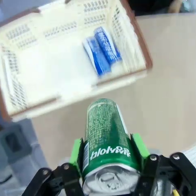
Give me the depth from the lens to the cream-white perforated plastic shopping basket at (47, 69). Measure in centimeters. 51.9 centimeters
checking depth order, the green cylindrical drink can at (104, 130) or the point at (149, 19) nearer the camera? the green cylindrical drink can at (104, 130)
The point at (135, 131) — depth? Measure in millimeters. 531 millimeters
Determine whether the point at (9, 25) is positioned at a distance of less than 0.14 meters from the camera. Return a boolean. false
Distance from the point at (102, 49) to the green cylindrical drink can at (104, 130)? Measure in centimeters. 39.9 centimeters
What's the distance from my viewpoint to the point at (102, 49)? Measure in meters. 0.487 meters
